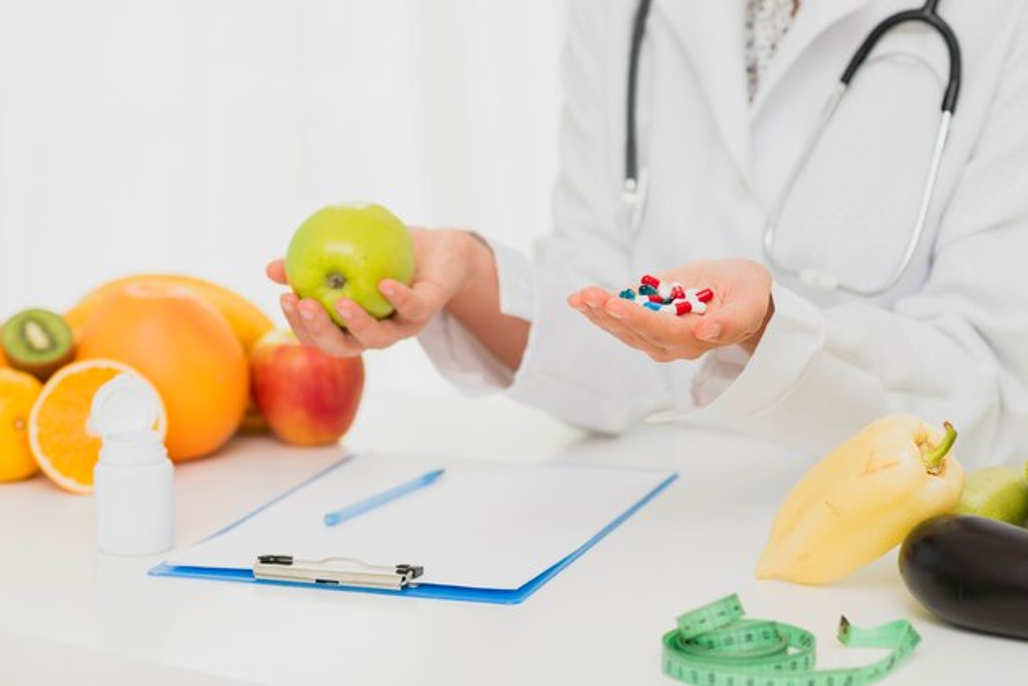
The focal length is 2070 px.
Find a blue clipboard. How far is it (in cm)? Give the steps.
Position in the image: (411, 589)
Edge pixels: (150, 570), (677, 476)
Size in the image = sqrt((677 - 150)^2 + (570 - 476)^2) = 535 px
True size: about 33.3 cm
Depth = focal length * true size / size in the image = 2070 * 33.3 / 535 = 128.8 cm
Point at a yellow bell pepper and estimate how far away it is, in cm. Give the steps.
Position in the image: (862, 501)
Edge pixels: (757, 576), (954, 432)
Size in the image = sqrt((954 - 757)^2 + (576 - 432)^2) = 244 px
True size: about 15.2 cm
Depth = focal length * true size / size in the image = 2070 * 15.2 / 244 = 129.0 cm
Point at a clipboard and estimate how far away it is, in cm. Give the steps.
Position in the image: (426, 529)
Edge pixels: (150, 573), (677, 475)
Size in the image = sqrt((677 - 150)^2 + (573 - 475)^2) = 536 px
True size: about 36.5 cm
Depth = focal length * true size / size in the image = 2070 * 36.5 / 536 = 141.0 cm
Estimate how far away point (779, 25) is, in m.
1.81
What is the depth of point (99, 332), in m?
1.60
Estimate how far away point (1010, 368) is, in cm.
160.9
